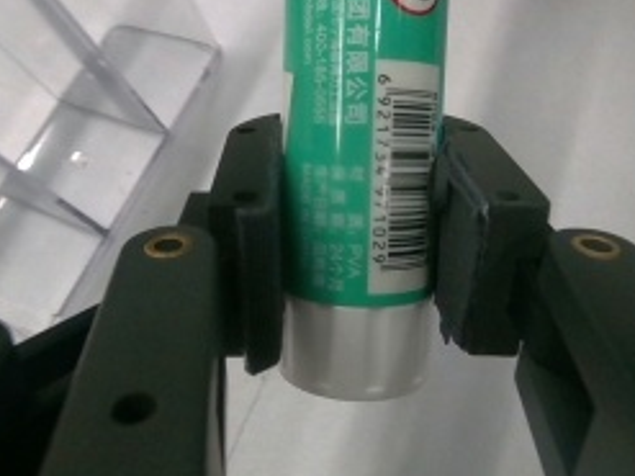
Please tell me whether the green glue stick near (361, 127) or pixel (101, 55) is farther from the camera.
Pixel (101, 55) is further.
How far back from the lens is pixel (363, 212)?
9.1 centimeters.
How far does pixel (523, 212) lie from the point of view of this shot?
Around 7.9 centimeters.
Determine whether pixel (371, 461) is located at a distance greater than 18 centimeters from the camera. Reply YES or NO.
NO
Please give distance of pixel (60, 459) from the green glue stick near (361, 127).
It's about 6.2 centimeters.
